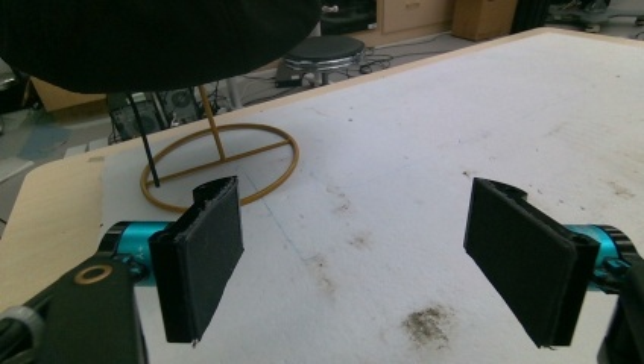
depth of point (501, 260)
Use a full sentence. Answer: Point (501, 260) lies at roughly 8.6 centimetres from the camera.
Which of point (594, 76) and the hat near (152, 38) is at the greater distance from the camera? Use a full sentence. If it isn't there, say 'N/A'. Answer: Between point (594, 76) and the hat near (152, 38), the more distant from the lens is point (594, 76).
